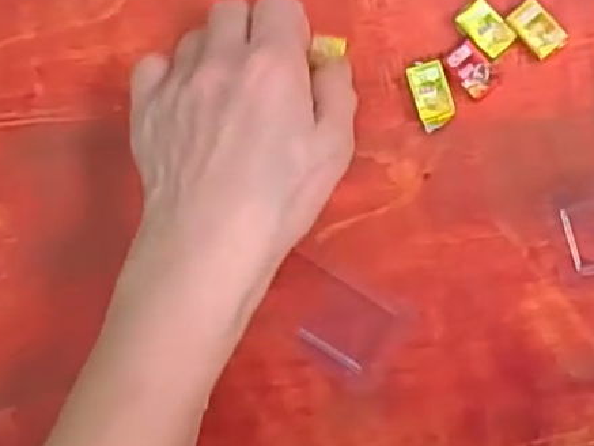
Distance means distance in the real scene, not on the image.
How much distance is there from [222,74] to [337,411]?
0.533 feet

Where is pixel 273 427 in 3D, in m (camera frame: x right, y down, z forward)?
(-0.008, 0.092, 0.386)

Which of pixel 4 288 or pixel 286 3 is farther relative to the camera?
pixel 4 288

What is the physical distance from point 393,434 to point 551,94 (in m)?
0.169

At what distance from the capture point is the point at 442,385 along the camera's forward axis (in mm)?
360

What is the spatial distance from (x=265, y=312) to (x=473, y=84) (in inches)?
5.59

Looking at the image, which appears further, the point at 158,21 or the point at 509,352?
the point at 158,21

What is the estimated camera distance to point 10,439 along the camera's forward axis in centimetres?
42.1

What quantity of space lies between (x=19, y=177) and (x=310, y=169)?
0.561 feet

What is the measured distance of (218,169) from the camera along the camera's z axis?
12.23 inches

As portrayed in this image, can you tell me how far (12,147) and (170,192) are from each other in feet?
0.457

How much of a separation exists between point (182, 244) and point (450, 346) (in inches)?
5.19

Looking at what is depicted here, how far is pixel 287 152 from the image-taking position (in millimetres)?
309

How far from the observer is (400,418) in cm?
36.6

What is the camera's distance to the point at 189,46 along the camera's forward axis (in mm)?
345

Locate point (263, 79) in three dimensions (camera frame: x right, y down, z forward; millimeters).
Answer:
(-13, -56, 309)

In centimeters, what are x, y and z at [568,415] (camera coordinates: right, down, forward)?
(12.1, 8.5, 34.9)

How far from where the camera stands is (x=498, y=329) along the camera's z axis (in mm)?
356

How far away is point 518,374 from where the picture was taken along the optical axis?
1.158 feet

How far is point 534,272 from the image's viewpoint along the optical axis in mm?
351
